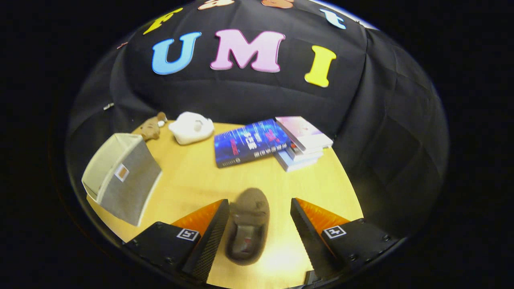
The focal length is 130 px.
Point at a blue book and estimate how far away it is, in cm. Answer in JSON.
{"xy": [249, 143], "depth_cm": 45.9}
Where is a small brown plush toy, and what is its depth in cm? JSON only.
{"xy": [150, 131], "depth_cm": 48.2}
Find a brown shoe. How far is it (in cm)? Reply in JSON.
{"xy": [243, 209], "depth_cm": 24.6}
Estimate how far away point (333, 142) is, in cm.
93.5
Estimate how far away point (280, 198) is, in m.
0.357
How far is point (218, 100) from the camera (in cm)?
66.1
